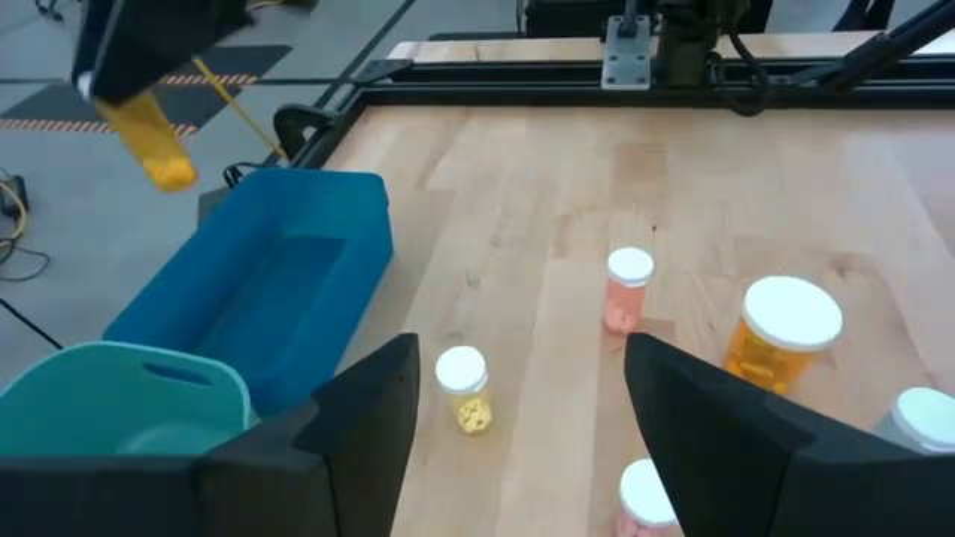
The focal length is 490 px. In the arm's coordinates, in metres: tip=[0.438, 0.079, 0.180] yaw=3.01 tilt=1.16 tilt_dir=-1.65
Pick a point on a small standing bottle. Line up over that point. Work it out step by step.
Small standing bottle: pixel (466, 391)
Where the gripper would land: below the picture
Gap right in the picture ≈ -0.033 m
Gap up in the picture ≈ 0.071 m
Picture right, in the arm's axes = (cos(yaw), sin(yaw)) = (cos(3.01), sin(3.01)) = (-0.991, 0.131)
Picture up, in the arm's axes = (-sin(yaw), cos(yaw)) = (-0.131, -0.991)
Move = gap right × picture right + gap up × picture up = -0.033 × (-0.991, 0.131) + 0.071 × (-0.131, -0.991) = (0.023, -0.075) m
Target = tip + move = (0.438, 0.079) + (0.023, -0.075) = (0.461, 0.004) m
Distance to move = √(0.023² + (-0.075)²) = 0.078 m
Lined up to begin with (within 0.02 m)? 0.078 ≥ 0.02, so no
